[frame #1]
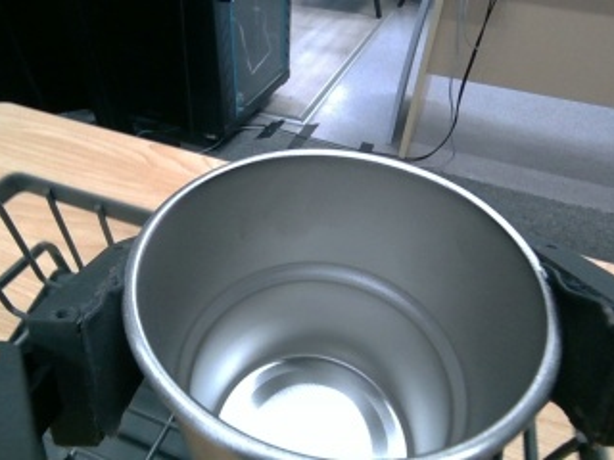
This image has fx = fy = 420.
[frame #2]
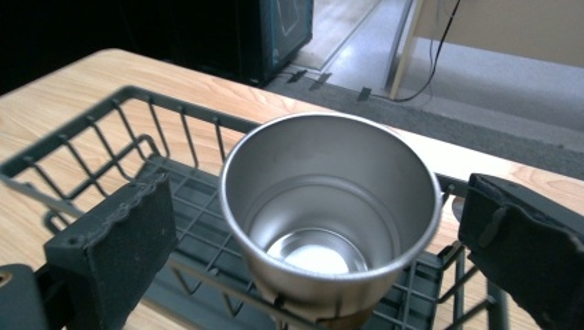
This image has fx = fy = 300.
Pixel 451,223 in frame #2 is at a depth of 24.6 cm.
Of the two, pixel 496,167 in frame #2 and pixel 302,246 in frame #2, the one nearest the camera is pixel 302,246 in frame #2.
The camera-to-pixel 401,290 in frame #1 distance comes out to 11.2 cm.
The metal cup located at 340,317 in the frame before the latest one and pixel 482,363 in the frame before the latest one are 4.9 cm apart.
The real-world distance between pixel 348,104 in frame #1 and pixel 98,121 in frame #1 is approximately 106.1 cm.
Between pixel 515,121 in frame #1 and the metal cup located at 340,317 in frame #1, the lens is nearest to the metal cup located at 340,317 in frame #1.
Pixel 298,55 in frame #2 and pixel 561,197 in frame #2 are 181.2 cm apart.
